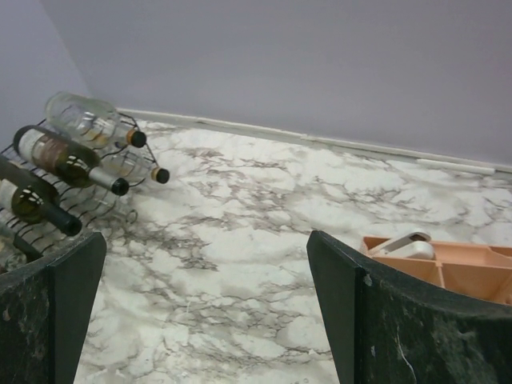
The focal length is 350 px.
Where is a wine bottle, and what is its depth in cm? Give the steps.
Pixel: (21, 191)
Edge pixels: (14, 214), (37, 176)
Apparent span = sqrt((37 - 14)^2 + (214 - 176)^2) = 44 px
Physical span ≈ 6.8 cm
Distance from the camera = focal length * physical span / apparent span = 350 * 6.8 / 44 = 54.1 cm
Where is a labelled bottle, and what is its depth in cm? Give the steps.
Pixel: (56, 154)
Edge pixels: (63, 180), (80, 144)
Apparent span = sqrt((80 - 63)^2 + (180 - 144)^2) = 40 px
Physical span ≈ 6.8 cm
Distance from the camera = focal length * physical span / apparent span = 350 * 6.8 / 40 = 59.5 cm
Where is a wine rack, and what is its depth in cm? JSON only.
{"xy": [103, 211], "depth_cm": 71.4}
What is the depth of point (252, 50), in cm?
66.3
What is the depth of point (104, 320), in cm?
55.9
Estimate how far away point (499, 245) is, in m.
0.510
